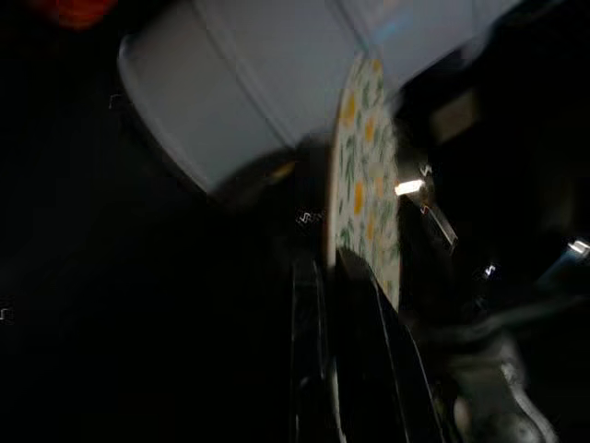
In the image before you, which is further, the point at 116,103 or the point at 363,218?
the point at 116,103

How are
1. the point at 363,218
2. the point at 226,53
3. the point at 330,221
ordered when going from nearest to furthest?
the point at 330,221 → the point at 363,218 → the point at 226,53

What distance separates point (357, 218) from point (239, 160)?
0.831ft

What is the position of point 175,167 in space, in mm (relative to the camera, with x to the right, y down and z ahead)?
(-116, -48, 355)

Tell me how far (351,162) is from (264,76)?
0.757 ft

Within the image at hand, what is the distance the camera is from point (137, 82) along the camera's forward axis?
0.331 meters

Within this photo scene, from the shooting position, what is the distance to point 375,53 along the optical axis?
0.337 meters

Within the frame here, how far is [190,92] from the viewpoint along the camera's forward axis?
1.088ft

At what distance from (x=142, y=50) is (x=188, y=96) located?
2.25 inches

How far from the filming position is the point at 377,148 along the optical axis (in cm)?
19.5

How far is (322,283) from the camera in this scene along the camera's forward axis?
86 millimetres

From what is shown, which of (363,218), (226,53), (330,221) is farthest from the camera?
(226,53)

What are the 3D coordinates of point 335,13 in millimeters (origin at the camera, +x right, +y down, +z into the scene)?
(31, -172, 313)

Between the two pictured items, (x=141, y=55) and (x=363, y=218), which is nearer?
(x=363, y=218)

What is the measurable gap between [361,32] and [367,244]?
0.236 meters

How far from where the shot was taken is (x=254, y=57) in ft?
1.059

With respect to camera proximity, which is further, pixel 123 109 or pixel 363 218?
pixel 123 109

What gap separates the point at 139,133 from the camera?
13.39 inches

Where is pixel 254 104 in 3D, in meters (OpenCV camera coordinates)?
(-0.040, -0.104, 0.343)

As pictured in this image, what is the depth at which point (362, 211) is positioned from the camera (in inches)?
6.08

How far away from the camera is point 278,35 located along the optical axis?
317mm
